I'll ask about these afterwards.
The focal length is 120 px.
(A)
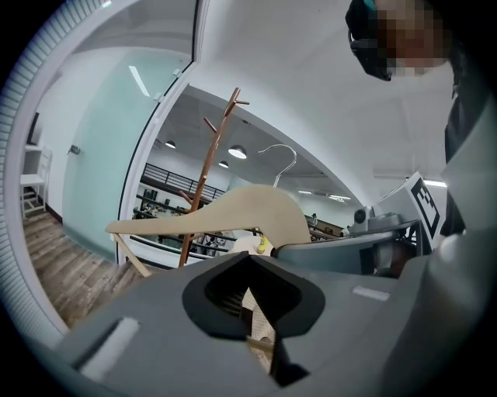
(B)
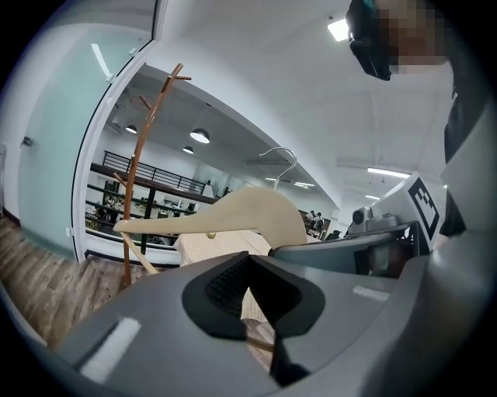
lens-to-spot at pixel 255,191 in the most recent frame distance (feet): 0.4
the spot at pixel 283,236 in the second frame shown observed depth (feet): 0.4
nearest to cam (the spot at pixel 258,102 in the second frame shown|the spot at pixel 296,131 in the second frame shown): spot at pixel 258,102 in the second frame shown
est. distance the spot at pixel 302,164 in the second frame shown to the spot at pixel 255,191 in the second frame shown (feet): 9.4
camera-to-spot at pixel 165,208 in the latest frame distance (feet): 4.6
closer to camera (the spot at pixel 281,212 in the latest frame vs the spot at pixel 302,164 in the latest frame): spot at pixel 281,212 in the latest frame
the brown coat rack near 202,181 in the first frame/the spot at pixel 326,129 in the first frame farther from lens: spot at pixel 326,129 in the first frame
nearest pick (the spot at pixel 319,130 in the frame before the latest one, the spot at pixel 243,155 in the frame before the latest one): spot at pixel 319,130 in the frame before the latest one
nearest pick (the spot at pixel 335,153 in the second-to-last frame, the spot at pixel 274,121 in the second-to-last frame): spot at pixel 274,121 in the second-to-last frame
